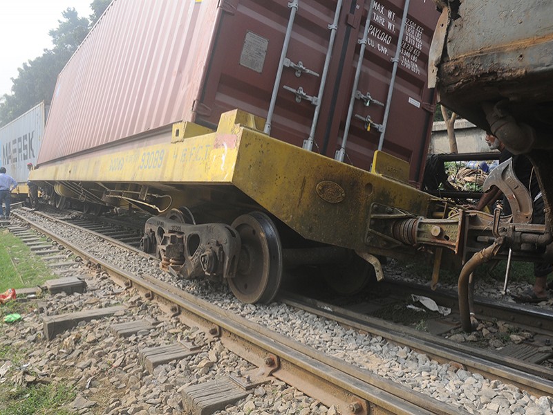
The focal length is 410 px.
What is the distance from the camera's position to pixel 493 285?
4557 mm

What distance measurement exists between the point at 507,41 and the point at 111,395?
2.54 metres

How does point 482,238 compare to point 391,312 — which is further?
point 391,312

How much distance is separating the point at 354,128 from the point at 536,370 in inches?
109

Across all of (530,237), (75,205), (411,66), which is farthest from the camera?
(75,205)

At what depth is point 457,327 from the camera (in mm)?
3240

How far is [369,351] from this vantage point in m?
2.66

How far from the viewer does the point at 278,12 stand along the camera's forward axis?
3725mm

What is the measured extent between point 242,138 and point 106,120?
4466mm

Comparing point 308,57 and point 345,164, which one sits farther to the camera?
point 308,57

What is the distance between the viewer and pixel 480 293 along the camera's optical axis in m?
4.28

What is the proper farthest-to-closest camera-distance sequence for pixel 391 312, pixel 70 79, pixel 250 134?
1. pixel 70 79
2. pixel 391 312
3. pixel 250 134

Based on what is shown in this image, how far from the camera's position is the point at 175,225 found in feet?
14.0

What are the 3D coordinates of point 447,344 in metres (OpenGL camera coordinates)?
(1.12, -0.90, -2.67)

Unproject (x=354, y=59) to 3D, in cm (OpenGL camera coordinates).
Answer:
(80, 150, -415)

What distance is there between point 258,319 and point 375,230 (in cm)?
120

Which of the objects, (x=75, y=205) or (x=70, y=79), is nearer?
(x=70, y=79)

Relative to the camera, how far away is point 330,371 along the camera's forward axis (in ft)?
7.05

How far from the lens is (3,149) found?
21.9 meters

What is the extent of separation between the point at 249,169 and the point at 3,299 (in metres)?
3.12

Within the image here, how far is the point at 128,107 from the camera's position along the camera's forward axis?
5.48 m

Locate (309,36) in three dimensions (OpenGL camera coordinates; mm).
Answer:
(313, 1626, -3884)

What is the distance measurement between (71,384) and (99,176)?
382 cm
